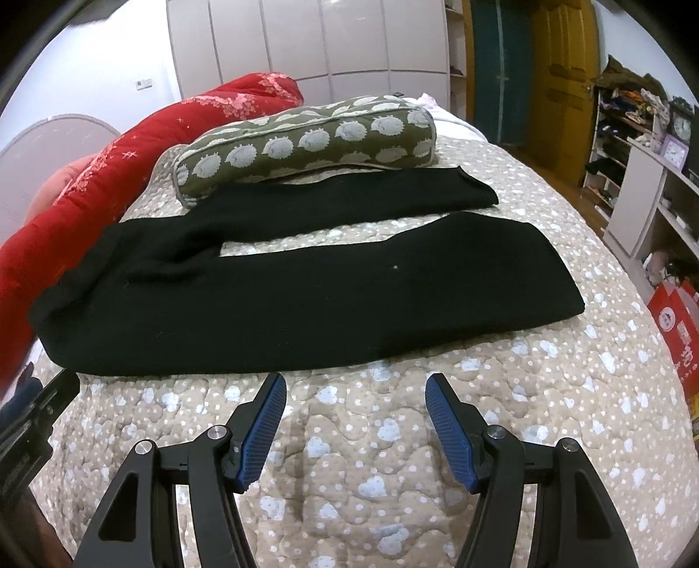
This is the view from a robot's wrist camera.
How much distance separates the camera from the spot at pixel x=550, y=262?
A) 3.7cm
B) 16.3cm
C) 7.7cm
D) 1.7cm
B
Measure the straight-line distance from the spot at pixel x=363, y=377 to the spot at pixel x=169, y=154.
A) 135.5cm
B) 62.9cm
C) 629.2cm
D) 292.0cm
B
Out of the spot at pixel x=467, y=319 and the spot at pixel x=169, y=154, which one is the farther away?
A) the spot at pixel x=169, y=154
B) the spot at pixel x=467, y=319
A
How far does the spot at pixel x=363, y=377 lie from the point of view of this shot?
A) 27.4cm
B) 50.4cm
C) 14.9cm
C
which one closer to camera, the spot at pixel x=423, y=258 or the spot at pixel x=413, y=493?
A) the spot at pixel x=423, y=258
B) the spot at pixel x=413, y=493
B
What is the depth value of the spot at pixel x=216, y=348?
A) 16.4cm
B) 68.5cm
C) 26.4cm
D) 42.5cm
A
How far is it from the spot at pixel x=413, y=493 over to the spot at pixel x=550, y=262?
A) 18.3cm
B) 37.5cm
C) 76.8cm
A
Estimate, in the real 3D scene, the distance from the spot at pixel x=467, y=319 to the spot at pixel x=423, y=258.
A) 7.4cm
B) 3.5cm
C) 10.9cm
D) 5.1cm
D
